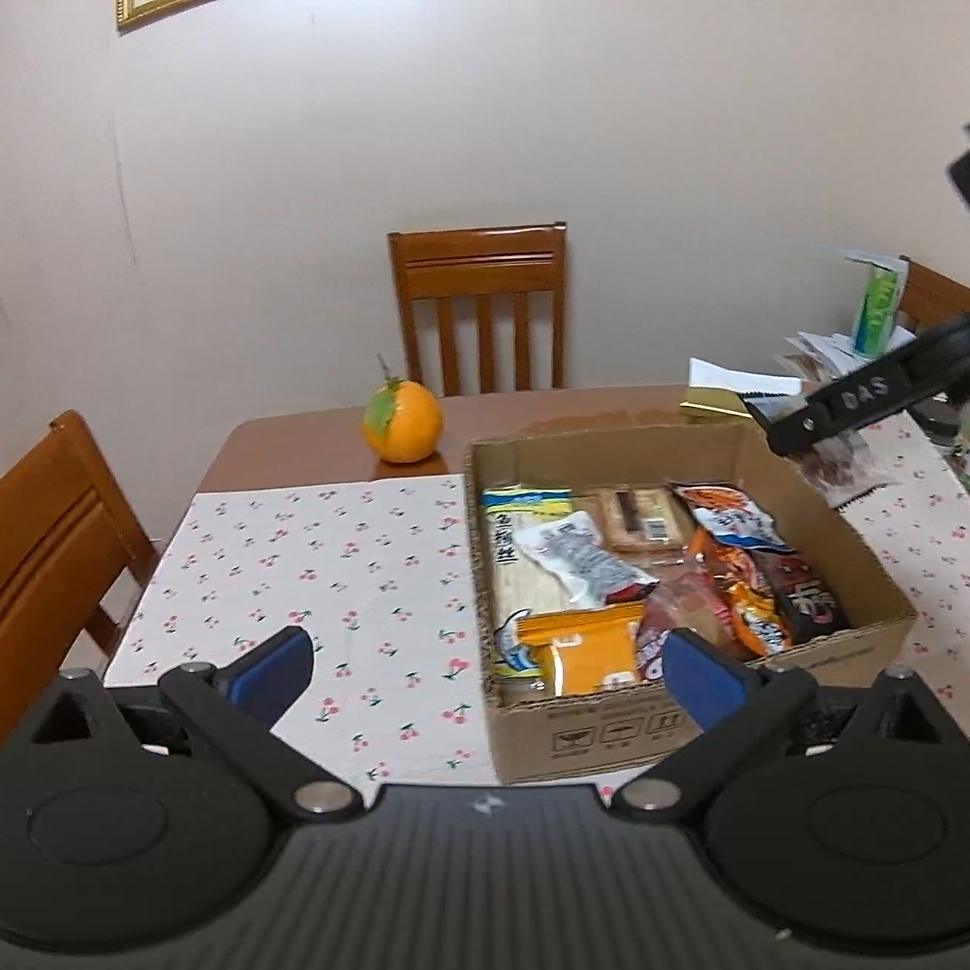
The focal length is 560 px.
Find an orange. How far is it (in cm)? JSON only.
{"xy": [401, 420], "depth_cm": 51.1}
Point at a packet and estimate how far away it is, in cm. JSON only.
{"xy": [842, 467], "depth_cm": 21.9}
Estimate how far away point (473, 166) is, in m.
1.050
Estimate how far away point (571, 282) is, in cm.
121.8
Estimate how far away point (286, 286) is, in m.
1.166
